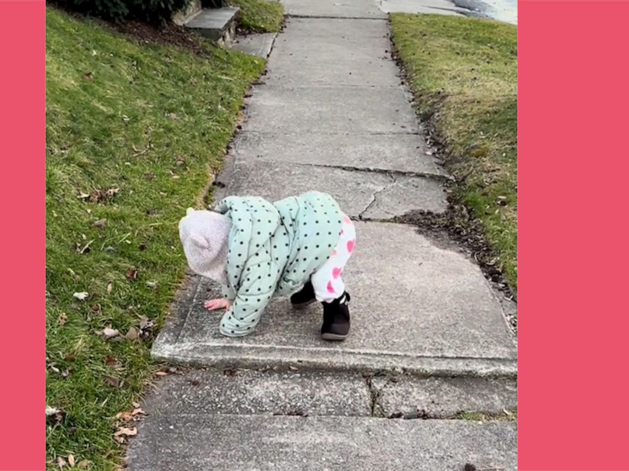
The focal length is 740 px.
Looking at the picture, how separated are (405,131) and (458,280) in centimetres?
269

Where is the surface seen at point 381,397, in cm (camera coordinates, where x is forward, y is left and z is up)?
(291, -26, -64)

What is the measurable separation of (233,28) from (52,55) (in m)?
4.24

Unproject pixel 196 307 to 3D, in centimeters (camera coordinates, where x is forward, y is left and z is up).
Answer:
(340, 55, -34)

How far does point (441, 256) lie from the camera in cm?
403

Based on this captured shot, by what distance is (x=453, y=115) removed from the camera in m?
6.29

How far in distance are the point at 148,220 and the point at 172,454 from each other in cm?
183

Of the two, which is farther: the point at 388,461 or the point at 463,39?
the point at 463,39

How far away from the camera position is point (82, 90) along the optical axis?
5390 millimetres

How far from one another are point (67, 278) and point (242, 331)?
898 millimetres

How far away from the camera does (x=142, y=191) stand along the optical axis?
4.43 m

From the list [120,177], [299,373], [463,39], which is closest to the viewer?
[299,373]

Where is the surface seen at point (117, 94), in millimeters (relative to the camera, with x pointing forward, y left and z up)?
(5672, 1524, 1091)

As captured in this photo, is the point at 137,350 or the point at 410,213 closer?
the point at 137,350

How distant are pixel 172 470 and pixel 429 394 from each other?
1058 millimetres

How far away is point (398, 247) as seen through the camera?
4111mm

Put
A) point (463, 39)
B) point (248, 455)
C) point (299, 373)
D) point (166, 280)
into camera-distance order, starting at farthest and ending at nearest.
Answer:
point (463, 39)
point (166, 280)
point (299, 373)
point (248, 455)

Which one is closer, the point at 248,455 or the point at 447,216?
the point at 248,455

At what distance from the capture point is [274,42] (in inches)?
383

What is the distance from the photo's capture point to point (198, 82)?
267 inches

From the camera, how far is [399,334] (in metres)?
3.24

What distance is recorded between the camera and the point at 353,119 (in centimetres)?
652

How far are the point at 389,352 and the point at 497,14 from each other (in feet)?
45.6
